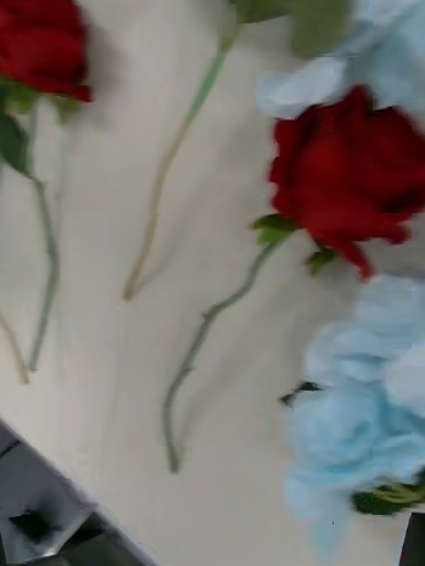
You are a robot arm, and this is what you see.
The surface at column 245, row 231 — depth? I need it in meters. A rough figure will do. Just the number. 0.31
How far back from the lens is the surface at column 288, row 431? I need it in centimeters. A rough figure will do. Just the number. 32
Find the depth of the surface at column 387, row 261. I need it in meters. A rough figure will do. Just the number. 0.26
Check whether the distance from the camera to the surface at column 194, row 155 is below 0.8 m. yes
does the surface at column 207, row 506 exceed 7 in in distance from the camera yes
